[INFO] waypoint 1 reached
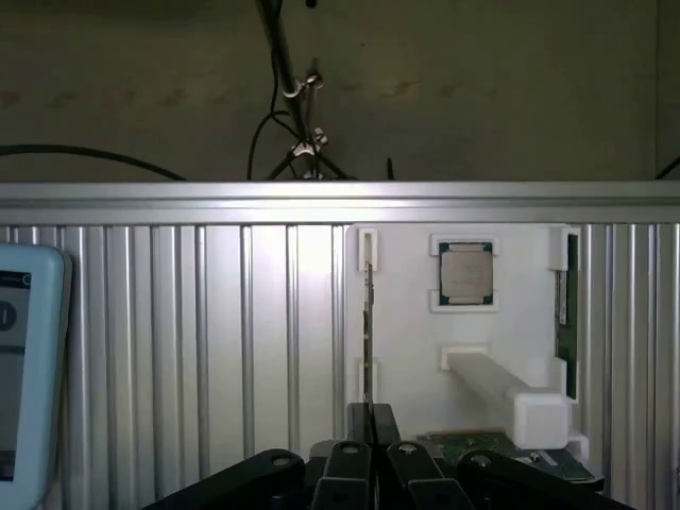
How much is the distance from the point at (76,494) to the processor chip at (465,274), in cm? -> 38.4
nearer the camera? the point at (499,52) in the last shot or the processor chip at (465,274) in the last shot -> processor chip at (465,274) in the last shot
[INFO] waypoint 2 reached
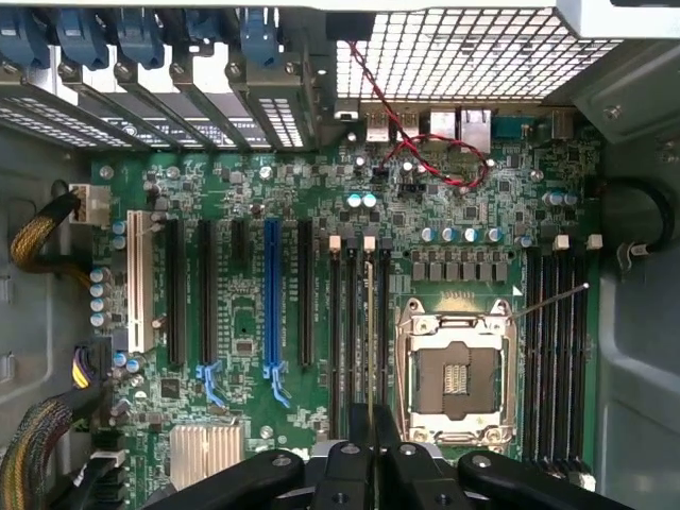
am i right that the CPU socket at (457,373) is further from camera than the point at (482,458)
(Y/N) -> Y.
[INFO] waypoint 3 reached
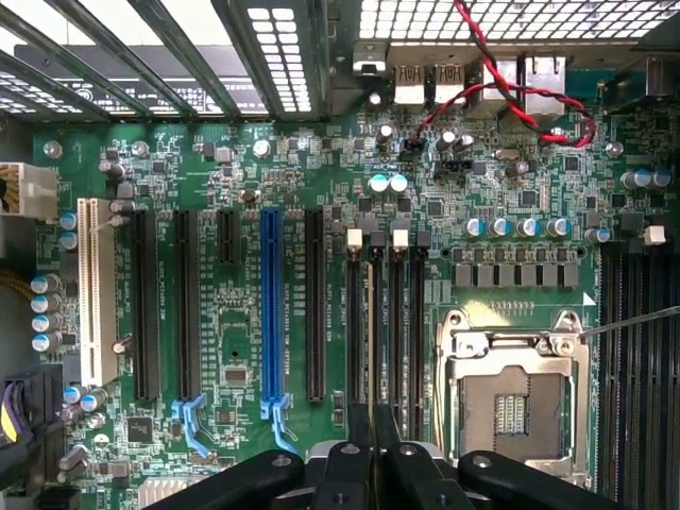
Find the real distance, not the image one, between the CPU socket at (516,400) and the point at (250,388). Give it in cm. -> 13.2
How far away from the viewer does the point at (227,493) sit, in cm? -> 8.6
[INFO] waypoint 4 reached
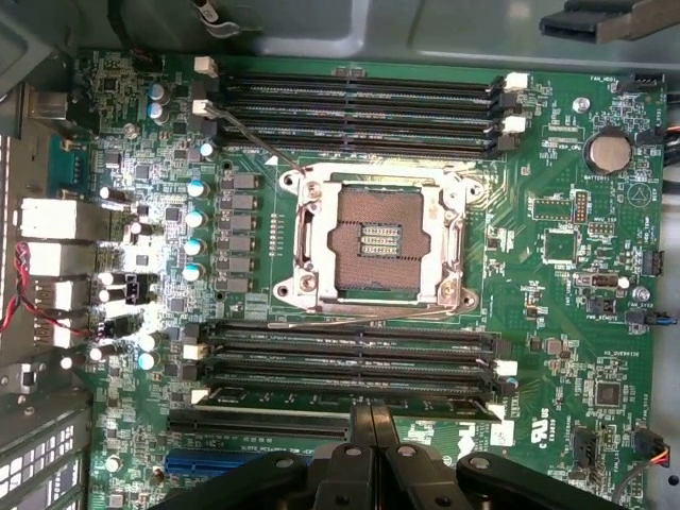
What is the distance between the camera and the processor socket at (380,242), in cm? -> 21.1
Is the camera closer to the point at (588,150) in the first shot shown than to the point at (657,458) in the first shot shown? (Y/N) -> N.
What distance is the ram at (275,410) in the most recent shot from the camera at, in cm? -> 19.0
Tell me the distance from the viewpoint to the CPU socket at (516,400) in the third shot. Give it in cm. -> 20.5
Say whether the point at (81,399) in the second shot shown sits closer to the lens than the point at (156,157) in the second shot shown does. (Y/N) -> Y.
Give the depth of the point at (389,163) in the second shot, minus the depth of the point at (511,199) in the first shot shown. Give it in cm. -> -10.4
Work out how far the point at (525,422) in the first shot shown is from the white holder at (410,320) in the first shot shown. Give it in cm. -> 14.9
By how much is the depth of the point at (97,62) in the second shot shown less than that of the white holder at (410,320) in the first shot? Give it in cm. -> 20.7
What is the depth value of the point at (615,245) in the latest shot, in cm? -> 21.2
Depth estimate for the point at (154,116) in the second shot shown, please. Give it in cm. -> 19.8
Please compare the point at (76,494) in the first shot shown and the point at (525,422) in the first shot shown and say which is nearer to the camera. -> point at (525,422) in the first shot shown
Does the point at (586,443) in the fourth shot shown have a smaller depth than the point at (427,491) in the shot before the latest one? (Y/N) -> N.
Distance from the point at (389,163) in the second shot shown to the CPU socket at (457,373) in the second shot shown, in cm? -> 14.1
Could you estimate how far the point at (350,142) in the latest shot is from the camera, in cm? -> 21.2
